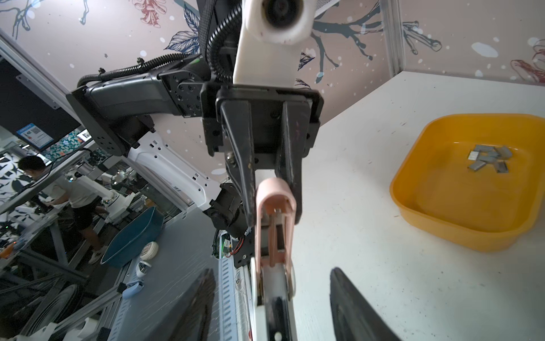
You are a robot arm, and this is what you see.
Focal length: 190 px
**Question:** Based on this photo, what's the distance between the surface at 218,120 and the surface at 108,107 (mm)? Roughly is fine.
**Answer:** 282

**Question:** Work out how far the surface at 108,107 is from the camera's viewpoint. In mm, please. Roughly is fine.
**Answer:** 307

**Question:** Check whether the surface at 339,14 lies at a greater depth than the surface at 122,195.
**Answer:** No

